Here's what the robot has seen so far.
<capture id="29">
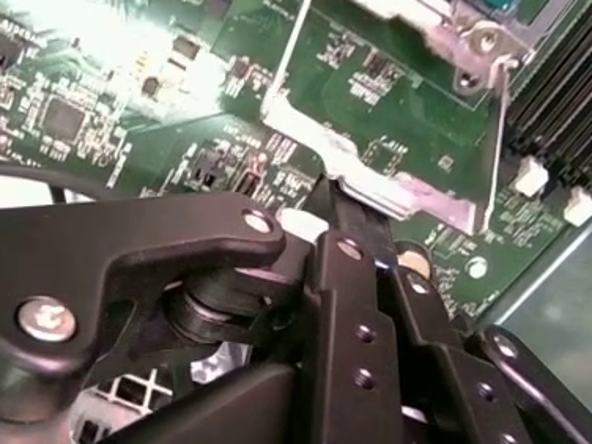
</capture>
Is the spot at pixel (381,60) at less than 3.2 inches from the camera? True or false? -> False
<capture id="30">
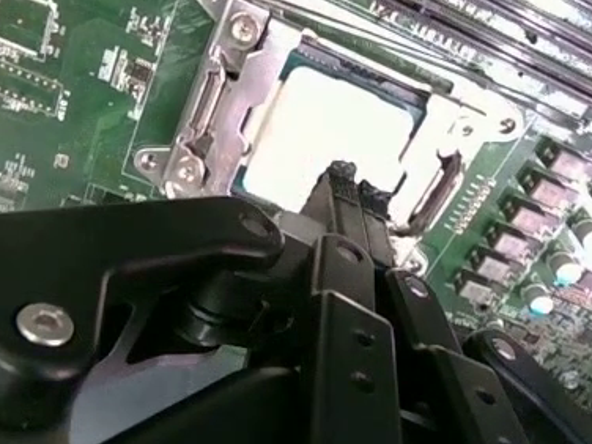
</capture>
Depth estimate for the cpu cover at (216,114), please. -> 7 inches
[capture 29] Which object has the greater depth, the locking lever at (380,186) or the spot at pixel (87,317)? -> The locking lever at (380,186)
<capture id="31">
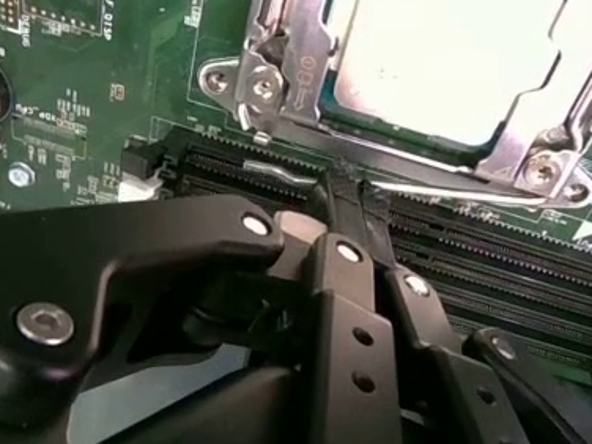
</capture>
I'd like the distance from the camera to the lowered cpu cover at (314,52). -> 6 inches
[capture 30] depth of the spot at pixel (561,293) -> 9 inches
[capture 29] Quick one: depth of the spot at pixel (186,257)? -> 4 inches
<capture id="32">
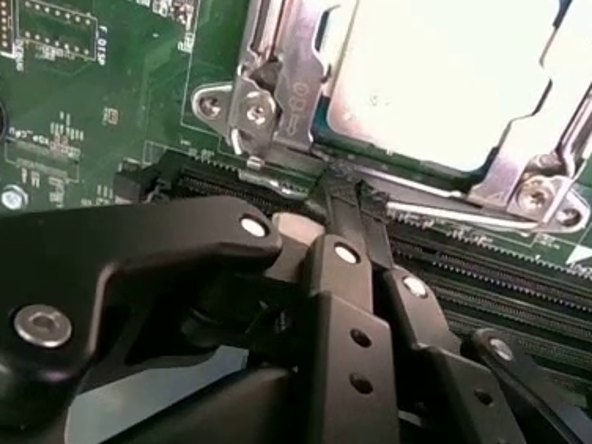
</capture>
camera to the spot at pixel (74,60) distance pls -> 6 inches
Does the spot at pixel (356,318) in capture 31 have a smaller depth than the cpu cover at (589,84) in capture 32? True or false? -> True
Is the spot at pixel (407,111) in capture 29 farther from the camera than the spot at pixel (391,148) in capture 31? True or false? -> True
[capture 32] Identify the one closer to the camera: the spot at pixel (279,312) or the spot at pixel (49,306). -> The spot at pixel (49,306)
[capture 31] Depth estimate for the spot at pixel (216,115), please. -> 6 inches
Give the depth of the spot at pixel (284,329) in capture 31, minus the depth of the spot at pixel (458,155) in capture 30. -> -3 inches
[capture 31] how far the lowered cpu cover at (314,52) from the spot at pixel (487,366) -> 3 inches
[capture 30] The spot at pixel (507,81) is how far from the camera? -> 7 inches
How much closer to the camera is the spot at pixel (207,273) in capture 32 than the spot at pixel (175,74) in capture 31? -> 2 inches
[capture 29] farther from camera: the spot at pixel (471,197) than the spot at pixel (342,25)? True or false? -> True
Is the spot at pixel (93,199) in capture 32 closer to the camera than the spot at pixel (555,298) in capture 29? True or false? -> True
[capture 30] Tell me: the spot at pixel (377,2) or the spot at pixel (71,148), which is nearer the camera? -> The spot at pixel (377,2)
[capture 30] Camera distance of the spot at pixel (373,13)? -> 7 inches
